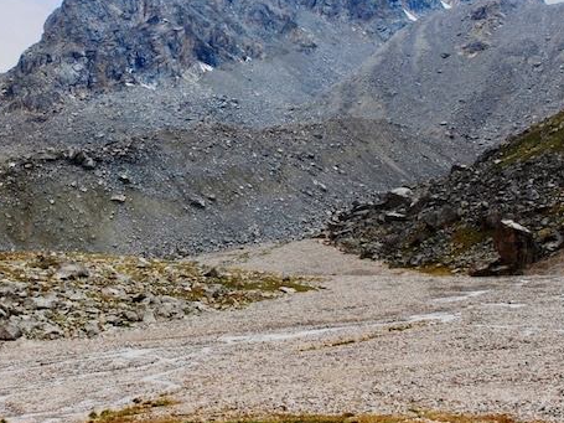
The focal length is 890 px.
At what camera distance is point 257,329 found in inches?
3147

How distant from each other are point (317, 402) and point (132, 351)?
26008mm

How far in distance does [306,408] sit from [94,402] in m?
12.8

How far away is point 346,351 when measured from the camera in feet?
206

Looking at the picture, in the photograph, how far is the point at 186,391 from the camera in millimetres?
53225

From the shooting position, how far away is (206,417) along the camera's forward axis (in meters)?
46.1

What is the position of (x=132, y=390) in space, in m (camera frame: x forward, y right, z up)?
(54.01, -9.23, -11.03)

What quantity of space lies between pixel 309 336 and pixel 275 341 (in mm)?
3474

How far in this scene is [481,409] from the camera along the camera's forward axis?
1729 inches

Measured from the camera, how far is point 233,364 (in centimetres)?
6144

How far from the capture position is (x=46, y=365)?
64.1m

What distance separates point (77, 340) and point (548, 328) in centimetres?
3758

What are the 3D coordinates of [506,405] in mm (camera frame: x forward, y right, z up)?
(44410, 10211, -9135)

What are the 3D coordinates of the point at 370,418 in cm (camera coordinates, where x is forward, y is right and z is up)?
(4292, 393, -970)

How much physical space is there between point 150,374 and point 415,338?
64.8ft

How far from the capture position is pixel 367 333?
7308cm

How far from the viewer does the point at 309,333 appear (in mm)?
76055

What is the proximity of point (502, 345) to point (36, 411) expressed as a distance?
30.5 metres
